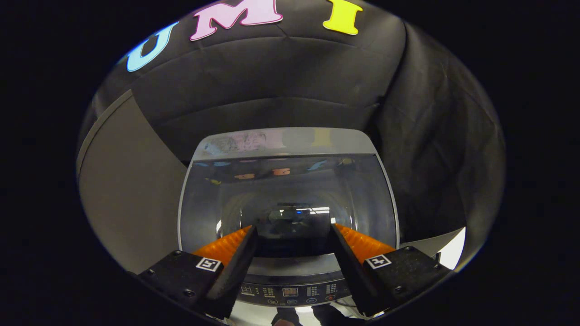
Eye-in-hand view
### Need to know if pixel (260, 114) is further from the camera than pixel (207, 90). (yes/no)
yes

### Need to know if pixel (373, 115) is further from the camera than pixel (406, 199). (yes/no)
yes

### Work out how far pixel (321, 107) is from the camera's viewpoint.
26.3 in

